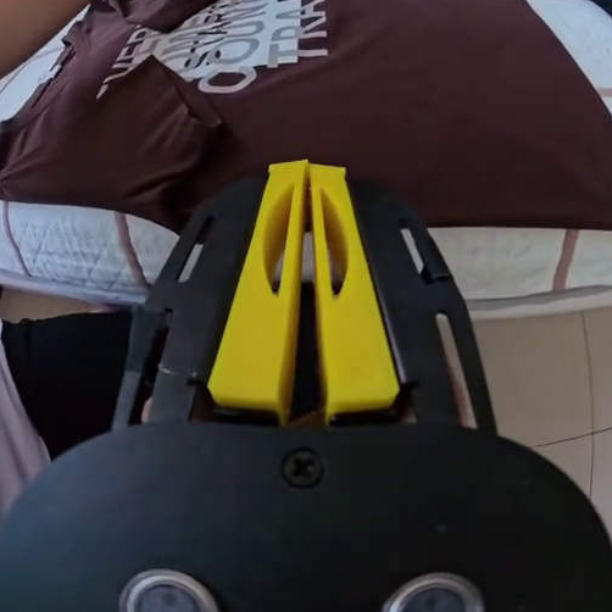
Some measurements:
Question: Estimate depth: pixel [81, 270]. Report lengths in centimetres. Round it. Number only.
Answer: 40

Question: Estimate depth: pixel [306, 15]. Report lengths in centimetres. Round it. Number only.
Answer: 34

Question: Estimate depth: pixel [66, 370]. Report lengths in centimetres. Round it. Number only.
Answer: 35

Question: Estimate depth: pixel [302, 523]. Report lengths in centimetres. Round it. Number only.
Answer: 5

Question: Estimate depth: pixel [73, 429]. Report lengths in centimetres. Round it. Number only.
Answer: 34

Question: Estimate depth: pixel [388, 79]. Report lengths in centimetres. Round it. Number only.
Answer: 30

